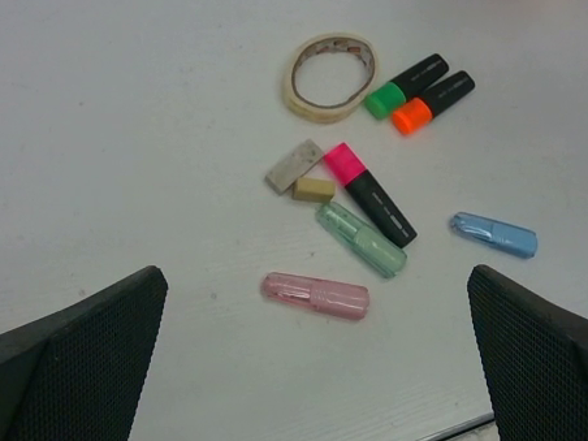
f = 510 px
### Find the depth of the pink-capped highlighter at pixel (368, 193). No need to be exact.
About 43 centimetres

### So how far away from us is the pink eraser at pixel (315, 293) in this picture? No need to be exact.
About 40 centimetres

### How far from the camera would you say the green eraser at pixel (360, 240) is? No need to be exact.
About 42 centimetres

### Say the depth of the blue eraser at pixel (494, 236). No need to be exact.
About 45 centimetres

